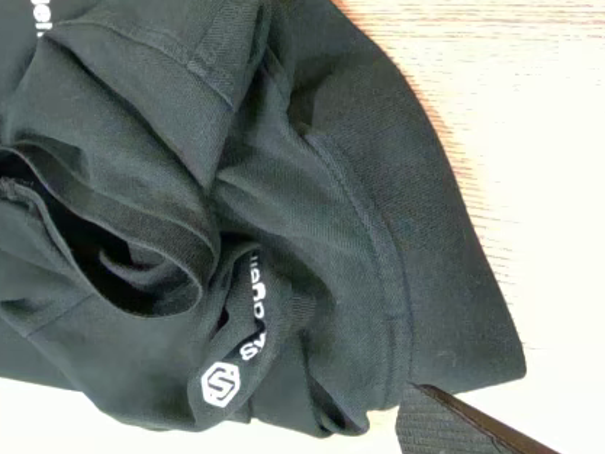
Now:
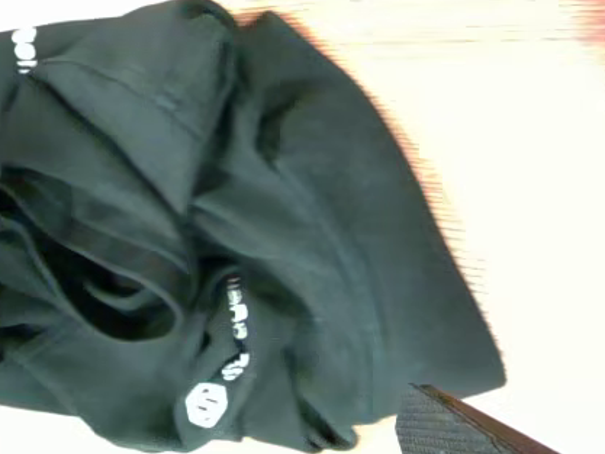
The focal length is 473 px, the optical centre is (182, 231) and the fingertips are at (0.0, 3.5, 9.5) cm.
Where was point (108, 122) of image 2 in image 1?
[131, 88]
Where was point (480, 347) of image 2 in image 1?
[503, 338]
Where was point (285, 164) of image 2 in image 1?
[317, 140]
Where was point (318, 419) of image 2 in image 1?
[330, 404]
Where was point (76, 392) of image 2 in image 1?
[81, 367]
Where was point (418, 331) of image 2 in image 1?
[442, 318]
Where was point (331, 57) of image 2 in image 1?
[367, 32]
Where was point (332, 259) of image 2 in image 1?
[361, 240]
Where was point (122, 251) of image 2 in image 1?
[142, 223]
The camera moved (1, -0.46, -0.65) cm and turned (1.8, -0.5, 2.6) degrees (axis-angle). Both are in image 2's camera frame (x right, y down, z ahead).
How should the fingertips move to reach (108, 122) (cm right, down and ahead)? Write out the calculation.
Same point in image 1: (131, 88)
Lens distortion: small
Without the rotation = (131, 88) rotated by (-1.8, 0.5, -2.6) degrees = (130, 107)
Shift in x = 130 - 108 = 22 px
Pixels from centre = 130 - 182 = -52 px
Depth = (focal length * move right - pixels from centre * move ahead) / shift = (473 * 1 - (-52) * (-0.65)) / 22 = (473 - 33.8) / 22 = 439.2 / 22 = 20.0 cm
Right of the camera = (x - centre x) * depth / focal length = (108 - 182) * 20.0 / 473 = -3.1 cm
Down from the camera = (y - centre y) * depth / focal length = (122 - 231) * 20.0 / 473 = -4.6 cm
Offset = (right, down, depth) - fingertips = (-3.1, -4.6, 20.0) - (0.0, 3.5, 9.5) = (-3.1, -8.1, 10.5) cm
Between the fingers? no
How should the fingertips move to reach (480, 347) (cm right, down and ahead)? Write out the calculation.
Same point in image 1: (503, 338)
Lens distortion: small
Without the rotation = (503, 338) rotated by (-1.8, 0.5, -2.6) degrees = (516, 339)
Shift in x = 516 - 480 = 36 px
Pixels from centre = 516 - 182 = 334 px
Depth = (focal length * move right - pixels from centre * move ahead) / shift = (473 * 1 - 334 * (-0.65)) / 36 = (473 - (-217.1)) / 36 = 690.1 / 36 = 19.2 cm
Right of the camera ~ 12.3 cm
Down from the camera ~ 4.7 cm
Offset = (right, down, depth) - fingertips = (12.3, 4.7, 19.2) - (0.0, 3.5, 9.5) = (12.3, 1.2, 9.7) cm
Between the fingers? no
